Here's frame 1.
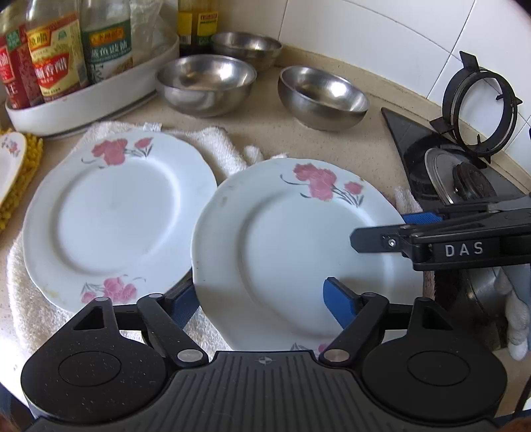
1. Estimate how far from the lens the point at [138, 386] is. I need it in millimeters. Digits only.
45
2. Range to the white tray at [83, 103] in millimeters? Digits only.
190
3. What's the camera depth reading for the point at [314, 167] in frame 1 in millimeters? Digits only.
195
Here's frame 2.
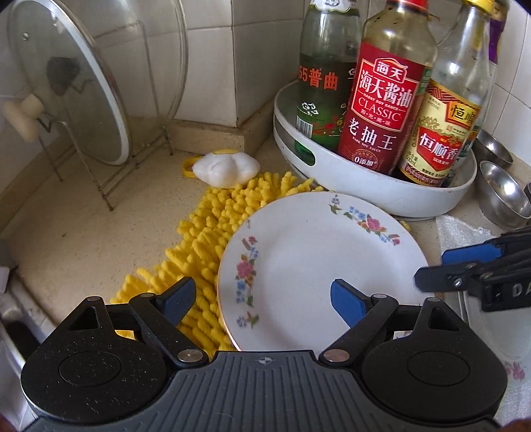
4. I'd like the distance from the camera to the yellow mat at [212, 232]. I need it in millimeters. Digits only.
195
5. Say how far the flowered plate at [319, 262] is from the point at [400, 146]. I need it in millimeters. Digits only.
124
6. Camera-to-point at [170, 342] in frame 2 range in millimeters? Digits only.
64
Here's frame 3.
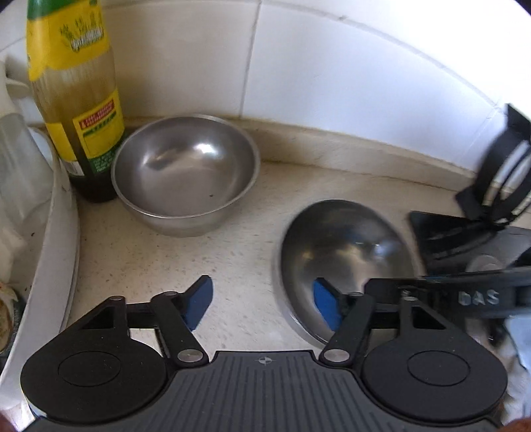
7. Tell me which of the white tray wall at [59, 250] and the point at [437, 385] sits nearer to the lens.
point at [437, 385]
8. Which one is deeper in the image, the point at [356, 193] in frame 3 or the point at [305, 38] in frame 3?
point at [356, 193] in frame 3
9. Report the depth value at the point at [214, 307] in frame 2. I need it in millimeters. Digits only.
165
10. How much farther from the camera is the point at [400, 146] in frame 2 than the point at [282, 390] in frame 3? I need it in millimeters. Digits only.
139
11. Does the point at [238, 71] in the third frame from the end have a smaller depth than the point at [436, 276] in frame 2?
no
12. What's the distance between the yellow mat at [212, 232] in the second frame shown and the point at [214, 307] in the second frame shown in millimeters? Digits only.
60
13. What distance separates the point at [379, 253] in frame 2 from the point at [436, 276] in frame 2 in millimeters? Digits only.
64
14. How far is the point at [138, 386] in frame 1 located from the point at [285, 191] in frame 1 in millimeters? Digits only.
158
